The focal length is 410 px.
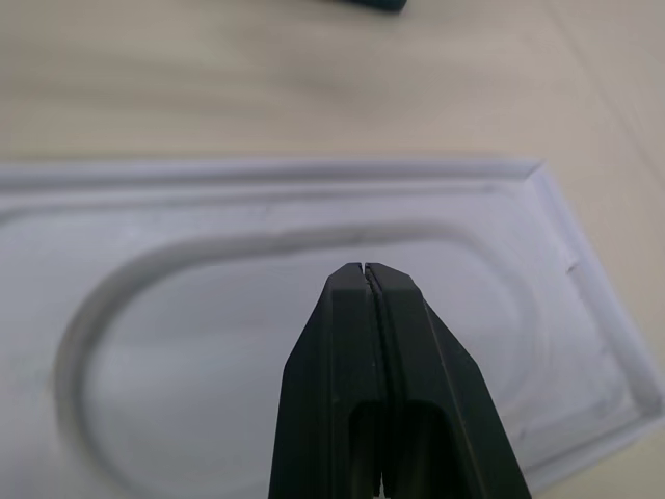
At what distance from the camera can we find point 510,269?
5.70 inches

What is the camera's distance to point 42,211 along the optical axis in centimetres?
10.4

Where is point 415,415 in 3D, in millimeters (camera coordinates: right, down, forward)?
(12, 23, 58)

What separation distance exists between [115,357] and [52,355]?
1.3 cm

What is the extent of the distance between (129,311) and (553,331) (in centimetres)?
13.2

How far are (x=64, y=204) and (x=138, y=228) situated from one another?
2.1cm

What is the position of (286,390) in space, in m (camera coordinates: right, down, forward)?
(-0.006, 0.021, 0.062)

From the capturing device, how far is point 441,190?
15.4 cm

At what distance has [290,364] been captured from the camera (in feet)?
0.216

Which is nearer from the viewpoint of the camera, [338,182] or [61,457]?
[61,457]

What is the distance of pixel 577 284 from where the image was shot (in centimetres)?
15.4

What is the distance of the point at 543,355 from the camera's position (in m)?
0.133

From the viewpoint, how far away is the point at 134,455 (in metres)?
0.087

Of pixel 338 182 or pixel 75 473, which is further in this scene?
pixel 338 182

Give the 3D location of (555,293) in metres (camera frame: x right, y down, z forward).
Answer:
(0.083, 0.016, 0.148)

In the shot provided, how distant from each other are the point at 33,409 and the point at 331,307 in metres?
0.068

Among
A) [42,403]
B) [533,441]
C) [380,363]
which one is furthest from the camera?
[533,441]

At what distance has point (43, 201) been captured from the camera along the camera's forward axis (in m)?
0.106

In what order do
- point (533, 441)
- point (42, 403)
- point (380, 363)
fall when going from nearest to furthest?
1. point (380, 363)
2. point (42, 403)
3. point (533, 441)

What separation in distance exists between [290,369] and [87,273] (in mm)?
64

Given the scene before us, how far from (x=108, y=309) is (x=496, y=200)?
139mm

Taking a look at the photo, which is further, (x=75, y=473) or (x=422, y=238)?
(x=422, y=238)

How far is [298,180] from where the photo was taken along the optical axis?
0.430 feet
